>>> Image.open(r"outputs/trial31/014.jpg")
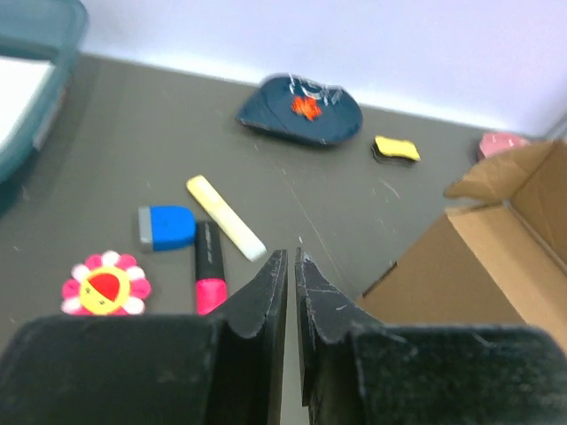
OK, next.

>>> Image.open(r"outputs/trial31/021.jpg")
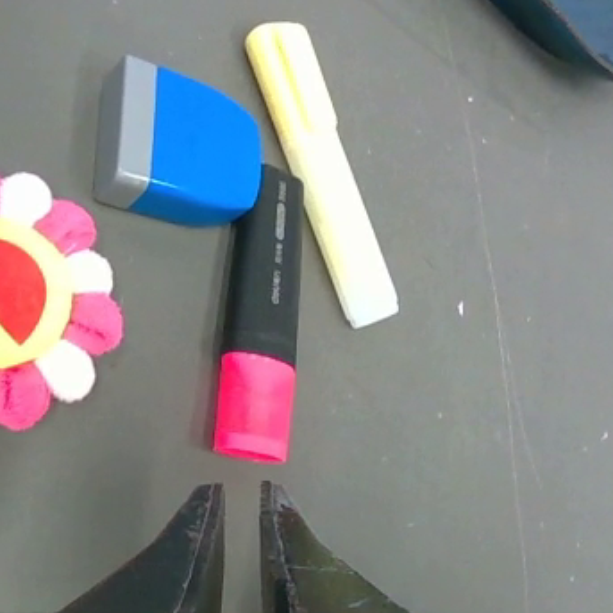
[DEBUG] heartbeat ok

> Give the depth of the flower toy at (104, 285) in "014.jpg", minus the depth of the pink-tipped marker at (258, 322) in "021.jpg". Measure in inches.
2.2
